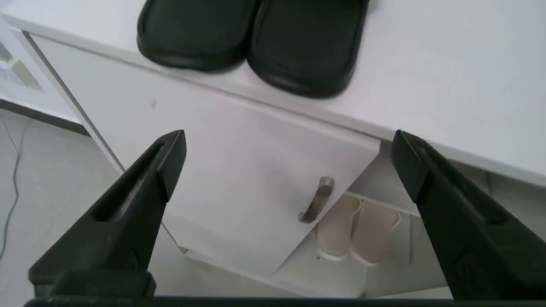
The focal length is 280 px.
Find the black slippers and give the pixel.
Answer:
(255, 31)

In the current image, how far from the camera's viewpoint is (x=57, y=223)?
2.617 feet

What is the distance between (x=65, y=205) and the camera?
2.714 ft

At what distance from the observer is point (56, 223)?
0.798m

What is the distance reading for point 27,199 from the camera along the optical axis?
32.56 inches
